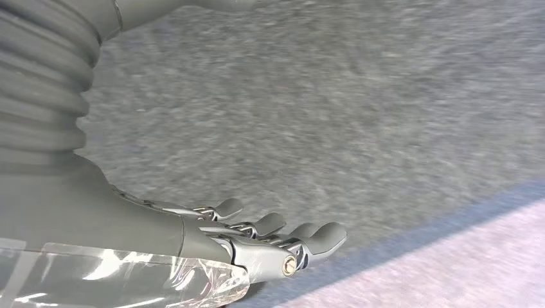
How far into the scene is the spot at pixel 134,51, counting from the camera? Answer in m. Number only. 0.307
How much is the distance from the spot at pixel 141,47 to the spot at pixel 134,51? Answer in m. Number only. 0.009
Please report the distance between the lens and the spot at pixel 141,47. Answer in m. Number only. 0.307
